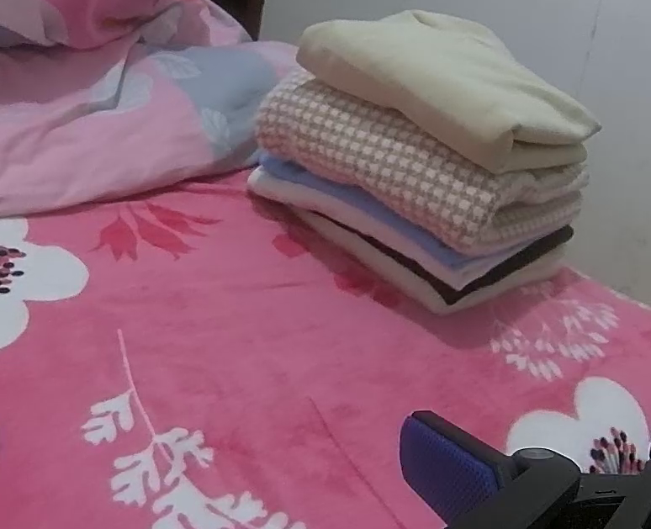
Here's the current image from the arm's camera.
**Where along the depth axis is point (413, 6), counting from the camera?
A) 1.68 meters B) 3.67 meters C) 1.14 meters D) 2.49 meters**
A

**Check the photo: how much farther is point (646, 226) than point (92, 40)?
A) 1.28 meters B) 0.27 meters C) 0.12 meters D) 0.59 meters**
D

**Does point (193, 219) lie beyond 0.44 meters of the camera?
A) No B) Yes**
B

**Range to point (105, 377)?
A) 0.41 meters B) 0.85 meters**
A

